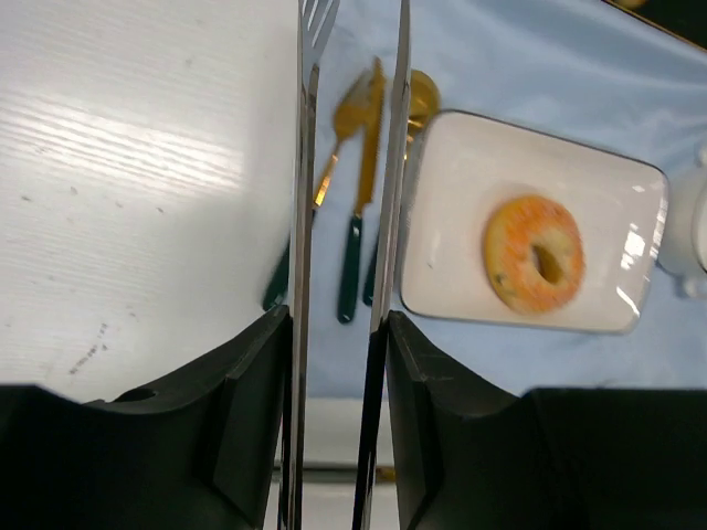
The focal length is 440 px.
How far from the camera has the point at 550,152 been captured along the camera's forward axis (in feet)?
1.14

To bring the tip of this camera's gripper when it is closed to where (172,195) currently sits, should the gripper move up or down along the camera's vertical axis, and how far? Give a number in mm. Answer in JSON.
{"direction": "up", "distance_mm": 65}

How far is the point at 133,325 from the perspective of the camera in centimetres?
29.1

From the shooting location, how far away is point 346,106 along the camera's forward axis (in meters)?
0.30

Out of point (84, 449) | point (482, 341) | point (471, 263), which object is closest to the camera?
point (84, 449)

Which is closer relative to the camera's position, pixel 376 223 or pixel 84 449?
pixel 84 449

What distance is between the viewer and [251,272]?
31.1cm

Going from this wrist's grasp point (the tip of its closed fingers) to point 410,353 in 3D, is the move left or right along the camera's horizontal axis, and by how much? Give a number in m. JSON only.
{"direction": "right", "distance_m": 0.019}

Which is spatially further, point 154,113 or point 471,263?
point 471,263

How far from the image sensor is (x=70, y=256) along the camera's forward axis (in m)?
0.27

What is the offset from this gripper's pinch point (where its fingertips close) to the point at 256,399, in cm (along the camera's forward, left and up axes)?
(-5.0, 1.6, -1.3)

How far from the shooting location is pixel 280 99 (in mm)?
300

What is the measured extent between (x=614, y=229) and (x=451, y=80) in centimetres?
19.9

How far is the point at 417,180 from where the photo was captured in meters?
0.31

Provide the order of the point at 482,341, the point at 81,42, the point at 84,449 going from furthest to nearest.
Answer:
the point at 482,341 → the point at 81,42 → the point at 84,449

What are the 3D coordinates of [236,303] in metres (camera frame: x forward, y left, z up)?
(0.311, 0.083, -0.024)

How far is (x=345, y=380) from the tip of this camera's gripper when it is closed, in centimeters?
20.5

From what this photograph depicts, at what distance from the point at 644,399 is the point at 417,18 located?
0.34m

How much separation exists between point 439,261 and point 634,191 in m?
0.20

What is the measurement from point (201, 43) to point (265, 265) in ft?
0.50

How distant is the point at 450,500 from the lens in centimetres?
6.1

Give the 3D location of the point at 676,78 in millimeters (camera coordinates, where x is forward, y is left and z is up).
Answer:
(388, -292, 172)

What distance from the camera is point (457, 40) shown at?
328 millimetres

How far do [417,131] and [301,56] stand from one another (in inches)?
3.82

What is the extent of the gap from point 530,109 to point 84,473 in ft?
1.28

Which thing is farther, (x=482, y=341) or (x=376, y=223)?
(x=482, y=341)

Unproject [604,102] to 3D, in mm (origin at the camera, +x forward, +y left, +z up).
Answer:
(377, -221, 147)
